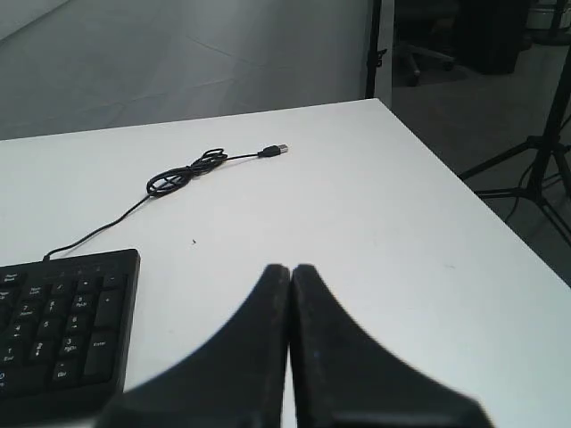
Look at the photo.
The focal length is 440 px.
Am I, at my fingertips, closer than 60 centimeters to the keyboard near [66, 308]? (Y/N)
Y
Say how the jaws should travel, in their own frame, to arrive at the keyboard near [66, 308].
left: 15.5 centimeters, then down: 11.2 centimeters, then forward: 17.0 centimeters
